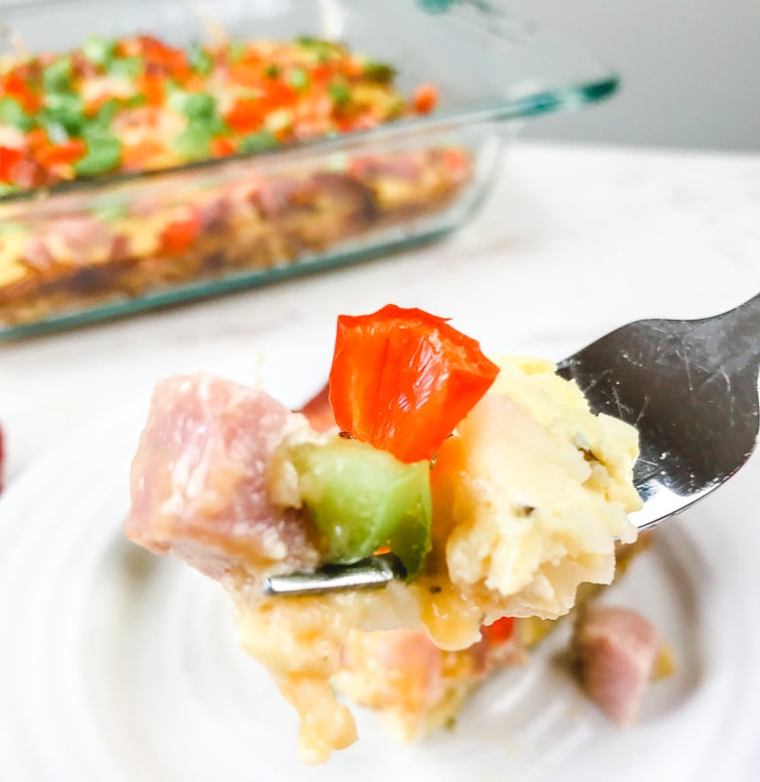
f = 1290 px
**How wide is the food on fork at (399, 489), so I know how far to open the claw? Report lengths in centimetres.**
About 5.4 cm

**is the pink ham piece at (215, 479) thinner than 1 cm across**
No

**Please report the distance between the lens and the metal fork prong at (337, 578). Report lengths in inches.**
About 5.3 in

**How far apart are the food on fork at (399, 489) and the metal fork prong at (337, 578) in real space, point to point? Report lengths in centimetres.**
About 1.2 cm

